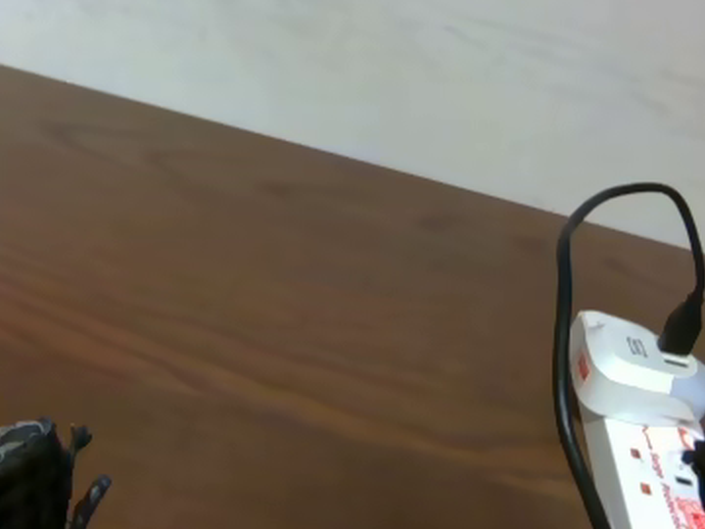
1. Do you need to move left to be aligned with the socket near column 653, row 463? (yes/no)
no
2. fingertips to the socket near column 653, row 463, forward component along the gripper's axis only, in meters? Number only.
0.171
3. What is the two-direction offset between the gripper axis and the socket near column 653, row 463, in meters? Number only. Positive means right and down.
(0.138, 0.159)
